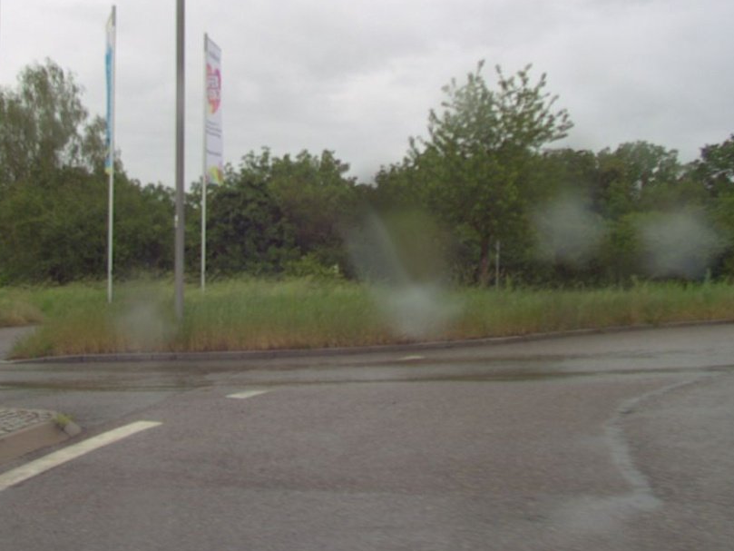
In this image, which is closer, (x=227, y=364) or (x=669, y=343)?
(x=227, y=364)

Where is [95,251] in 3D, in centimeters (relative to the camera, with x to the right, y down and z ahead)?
(-1173, -99, 3791)

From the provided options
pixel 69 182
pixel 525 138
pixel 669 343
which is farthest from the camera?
pixel 69 182

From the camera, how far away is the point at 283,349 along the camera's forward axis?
13940mm

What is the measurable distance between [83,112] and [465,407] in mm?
45630

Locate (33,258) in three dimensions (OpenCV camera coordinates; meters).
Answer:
(-14.49, -0.74, 37.75)

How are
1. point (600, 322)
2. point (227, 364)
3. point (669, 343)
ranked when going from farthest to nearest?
1. point (600, 322)
2. point (669, 343)
3. point (227, 364)

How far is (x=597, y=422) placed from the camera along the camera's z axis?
7964 millimetres

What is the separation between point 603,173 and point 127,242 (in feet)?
159

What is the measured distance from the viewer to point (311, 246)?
174 ft

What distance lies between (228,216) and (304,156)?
1842 cm

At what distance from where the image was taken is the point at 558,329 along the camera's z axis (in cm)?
1652

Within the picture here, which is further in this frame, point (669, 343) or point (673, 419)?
point (669, 343)

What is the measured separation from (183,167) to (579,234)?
45808 millimetres

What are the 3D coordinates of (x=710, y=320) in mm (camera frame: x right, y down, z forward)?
(6530, 837, 18680)

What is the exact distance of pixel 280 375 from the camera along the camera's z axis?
1190cm

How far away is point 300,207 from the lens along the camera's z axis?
175ft

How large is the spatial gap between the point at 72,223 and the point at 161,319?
25.1 metres

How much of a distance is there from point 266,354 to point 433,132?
1630 centimetres

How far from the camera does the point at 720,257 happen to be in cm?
5503

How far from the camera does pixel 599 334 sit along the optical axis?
1693 cm

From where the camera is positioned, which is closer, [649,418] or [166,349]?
[649,418]

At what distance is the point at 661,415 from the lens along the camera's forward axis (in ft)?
27.4
